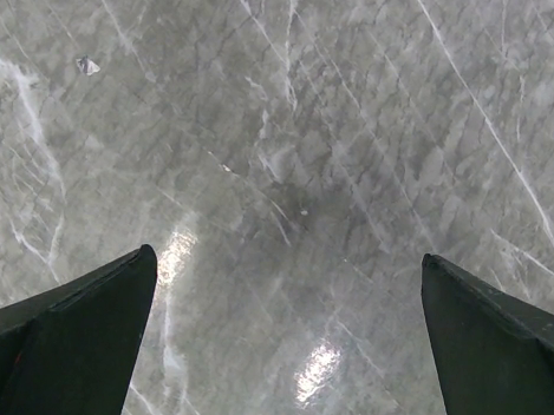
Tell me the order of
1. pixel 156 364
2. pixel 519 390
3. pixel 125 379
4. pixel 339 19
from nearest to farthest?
pixel 519 390, pixel 125 379, pixel 156 364, pixel 339 19

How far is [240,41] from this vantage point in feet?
0.977

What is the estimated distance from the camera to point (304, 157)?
0.295m

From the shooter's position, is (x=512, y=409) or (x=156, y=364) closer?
(x=512, y=409)

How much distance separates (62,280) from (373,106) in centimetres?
22.1

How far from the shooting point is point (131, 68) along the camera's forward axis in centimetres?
29.3

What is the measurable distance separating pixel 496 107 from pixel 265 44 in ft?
0.530

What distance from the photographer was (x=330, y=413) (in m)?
0.286

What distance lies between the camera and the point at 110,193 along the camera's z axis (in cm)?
28.7

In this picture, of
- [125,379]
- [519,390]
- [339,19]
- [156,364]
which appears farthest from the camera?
[339,19]

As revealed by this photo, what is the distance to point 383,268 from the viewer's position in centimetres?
29.4

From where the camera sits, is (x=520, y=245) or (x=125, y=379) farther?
(x=520, y=245)

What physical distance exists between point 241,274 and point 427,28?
20.5 cm

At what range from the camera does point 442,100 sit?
303mm

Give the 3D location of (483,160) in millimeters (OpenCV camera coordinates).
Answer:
(139, -31, 302)

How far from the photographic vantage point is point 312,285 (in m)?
0.291

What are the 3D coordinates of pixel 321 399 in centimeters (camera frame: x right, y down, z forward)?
(2.8, 12.0, 28.7)

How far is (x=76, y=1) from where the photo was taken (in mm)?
294

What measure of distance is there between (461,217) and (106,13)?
0.859 ft

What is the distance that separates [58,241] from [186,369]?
0.357 feet

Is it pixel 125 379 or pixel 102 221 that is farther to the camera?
pixel 102 221

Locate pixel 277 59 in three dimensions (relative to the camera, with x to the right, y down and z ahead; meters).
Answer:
(0.000, -0.096, 0.298)

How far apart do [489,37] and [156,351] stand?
30.1 centimetres
